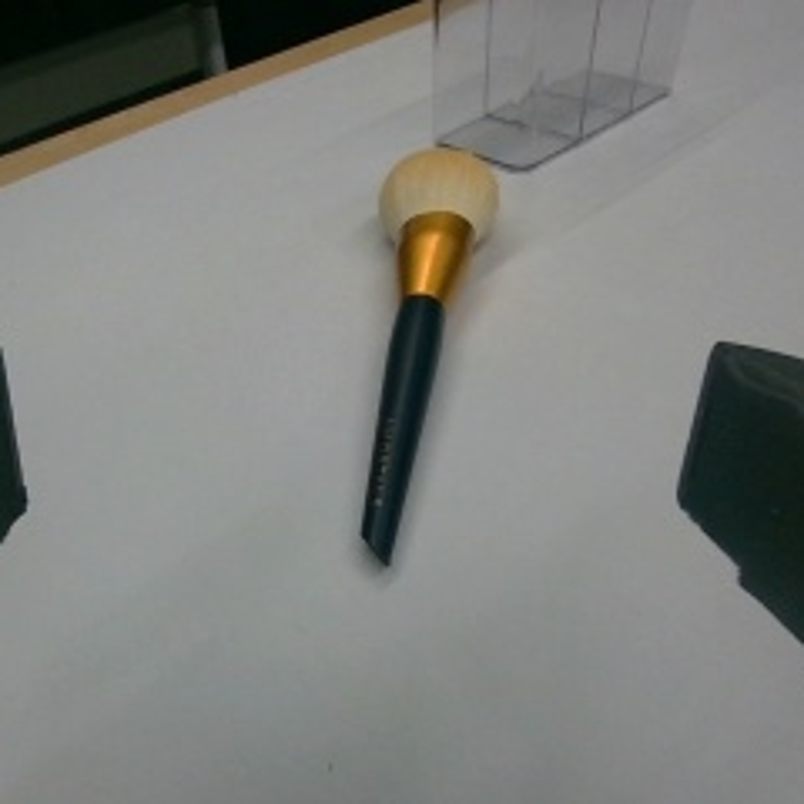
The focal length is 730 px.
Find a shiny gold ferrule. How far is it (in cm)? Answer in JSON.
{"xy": [437, 232], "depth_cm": 26.5}
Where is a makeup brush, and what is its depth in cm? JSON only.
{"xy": [440, 189], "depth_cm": 27.7}
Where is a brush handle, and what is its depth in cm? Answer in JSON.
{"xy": [417, 333], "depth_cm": 23.4}
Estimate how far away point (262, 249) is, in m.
0.319
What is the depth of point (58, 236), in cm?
35.1
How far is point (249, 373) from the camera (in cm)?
25.4
